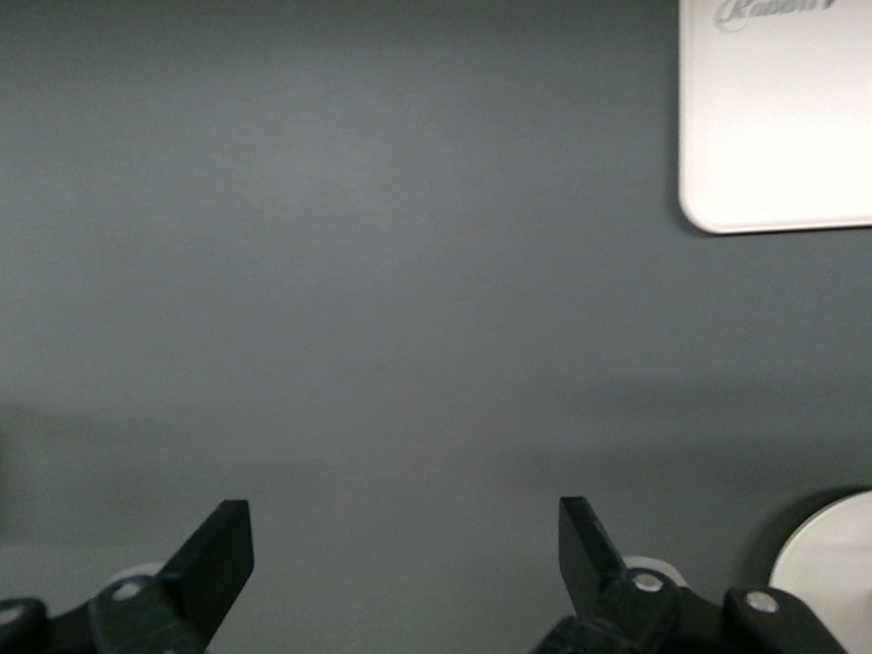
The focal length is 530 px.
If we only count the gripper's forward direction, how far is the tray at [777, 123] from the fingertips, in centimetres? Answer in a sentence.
Moving straight along its axis, the tool tip reaches the level of the tray at [777, 123] after 27.8 cm.
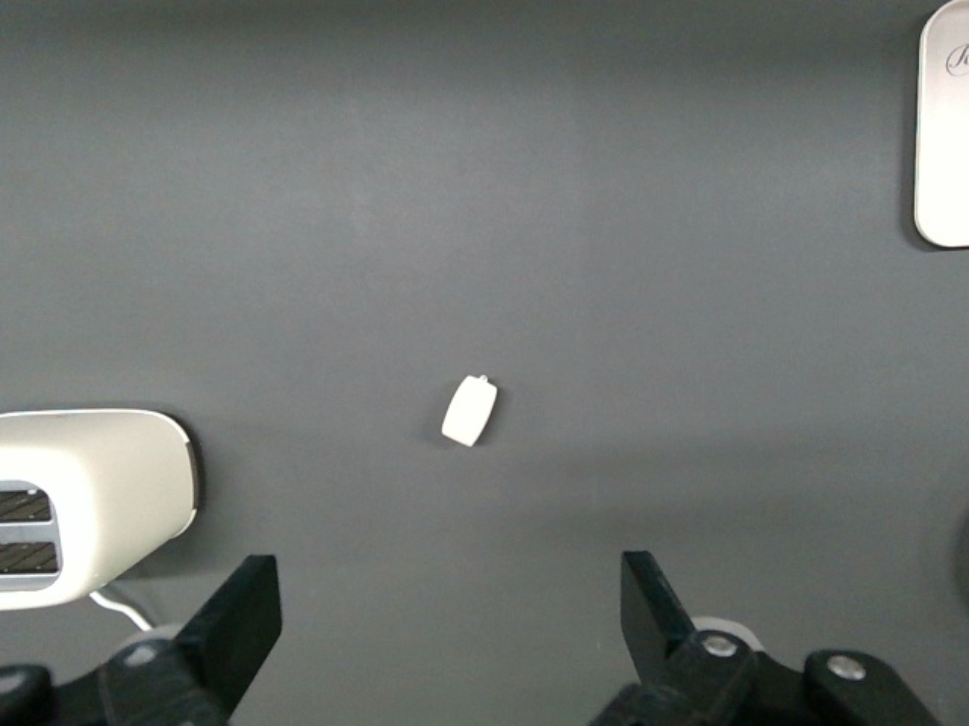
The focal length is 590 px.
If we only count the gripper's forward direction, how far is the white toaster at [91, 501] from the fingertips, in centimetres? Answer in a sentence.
Moving straight along its axis, the tool tip reaches the level of the white toaster at [91, 501] after 27.6 cm.
